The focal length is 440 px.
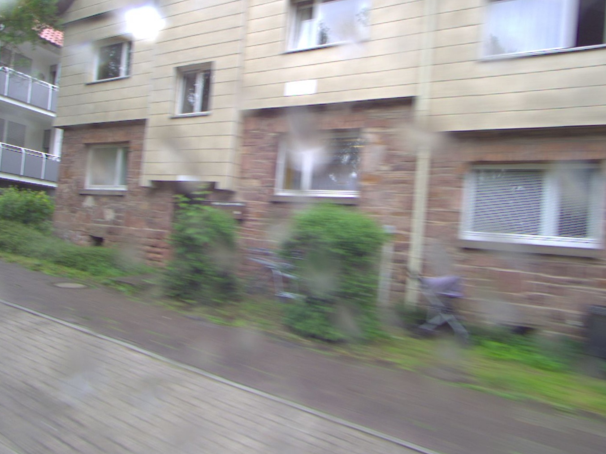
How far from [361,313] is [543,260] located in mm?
2833

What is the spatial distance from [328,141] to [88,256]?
218 inches

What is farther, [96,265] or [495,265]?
[96,265]

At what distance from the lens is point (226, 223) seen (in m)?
7.52

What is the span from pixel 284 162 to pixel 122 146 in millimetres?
4865

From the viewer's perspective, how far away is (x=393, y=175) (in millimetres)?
7759

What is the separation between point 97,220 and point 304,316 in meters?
7.33

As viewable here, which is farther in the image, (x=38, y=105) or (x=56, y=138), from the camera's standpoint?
(x=56, y=138)

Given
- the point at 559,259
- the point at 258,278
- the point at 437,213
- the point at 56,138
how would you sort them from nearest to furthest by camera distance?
the point at 559,259 < the point at 437,213 < the point at 258,278 < the point at 56,138

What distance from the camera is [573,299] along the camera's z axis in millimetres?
6493

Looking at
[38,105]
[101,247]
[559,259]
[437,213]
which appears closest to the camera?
[559,259]

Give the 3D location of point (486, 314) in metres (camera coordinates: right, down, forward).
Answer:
(2.78, 1.29, 6.92)

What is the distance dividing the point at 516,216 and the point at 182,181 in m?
6.46

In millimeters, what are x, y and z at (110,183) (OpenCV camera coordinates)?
(-5236, -1152, 11726)

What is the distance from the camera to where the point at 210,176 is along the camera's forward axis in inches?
359

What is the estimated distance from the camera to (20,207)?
38.5 ft

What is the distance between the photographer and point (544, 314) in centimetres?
661

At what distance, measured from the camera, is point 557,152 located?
22.1 feet

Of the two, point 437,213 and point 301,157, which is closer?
point 437,213

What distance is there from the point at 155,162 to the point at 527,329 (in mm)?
7891

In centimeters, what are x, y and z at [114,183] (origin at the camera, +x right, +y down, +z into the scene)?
(-512, -113, 1165)

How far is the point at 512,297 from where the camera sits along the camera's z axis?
22.3ft

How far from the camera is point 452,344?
6341 millimetres
